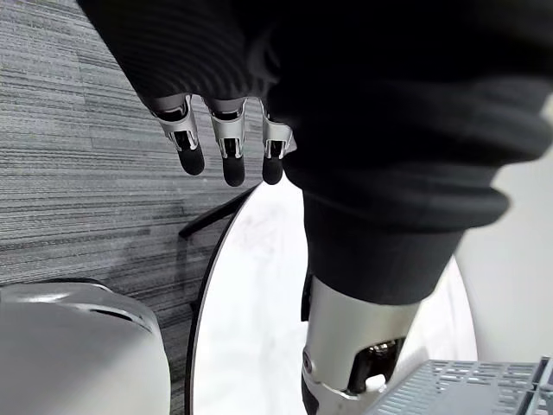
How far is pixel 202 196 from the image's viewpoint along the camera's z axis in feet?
2.313

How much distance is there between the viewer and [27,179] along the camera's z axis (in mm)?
505

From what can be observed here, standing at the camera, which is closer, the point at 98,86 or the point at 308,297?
the point at 308,297

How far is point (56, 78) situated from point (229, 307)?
650 millimetres

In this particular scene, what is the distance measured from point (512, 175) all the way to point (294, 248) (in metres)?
0.629

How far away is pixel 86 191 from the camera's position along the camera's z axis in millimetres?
557

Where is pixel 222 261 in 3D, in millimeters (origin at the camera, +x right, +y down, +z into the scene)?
(-69, 50, 292)

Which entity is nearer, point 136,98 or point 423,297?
point 423,297

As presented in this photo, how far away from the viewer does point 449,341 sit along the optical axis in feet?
1.932

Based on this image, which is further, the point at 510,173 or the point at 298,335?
the point at 510,173

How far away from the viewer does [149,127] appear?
656mm

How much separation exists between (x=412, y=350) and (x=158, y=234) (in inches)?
23.07

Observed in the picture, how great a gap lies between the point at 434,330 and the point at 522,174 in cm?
43.3

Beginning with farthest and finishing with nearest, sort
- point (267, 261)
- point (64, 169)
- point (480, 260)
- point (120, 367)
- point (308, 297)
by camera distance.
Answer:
1. point (480, 260)
2. point (64, 169)
3. point (267, 261)
4. point (120, 367)
5. point (308, 297)

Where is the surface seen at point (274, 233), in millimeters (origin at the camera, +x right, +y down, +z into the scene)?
(-12, 22, 340)

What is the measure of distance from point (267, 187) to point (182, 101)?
23.1 centimetres

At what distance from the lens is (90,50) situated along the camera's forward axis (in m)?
0.609

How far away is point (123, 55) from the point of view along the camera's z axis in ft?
0.223

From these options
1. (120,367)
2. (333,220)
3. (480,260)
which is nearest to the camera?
(333,220)

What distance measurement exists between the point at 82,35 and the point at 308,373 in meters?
0.849

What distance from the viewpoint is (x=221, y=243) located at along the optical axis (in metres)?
0.296

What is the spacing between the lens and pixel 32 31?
0.546m

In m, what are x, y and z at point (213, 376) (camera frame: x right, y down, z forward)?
(-0.071, 0.161, 0.265)
